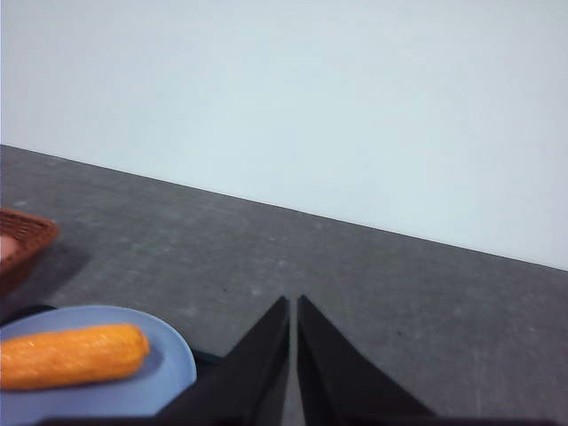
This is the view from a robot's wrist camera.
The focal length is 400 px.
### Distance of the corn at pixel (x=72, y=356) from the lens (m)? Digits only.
0.337

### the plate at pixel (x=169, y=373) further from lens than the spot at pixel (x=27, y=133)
no

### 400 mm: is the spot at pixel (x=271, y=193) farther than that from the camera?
yes

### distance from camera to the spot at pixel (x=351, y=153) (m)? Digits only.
0.687

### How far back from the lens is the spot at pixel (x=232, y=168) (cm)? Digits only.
74.0

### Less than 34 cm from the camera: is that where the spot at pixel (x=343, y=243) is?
no

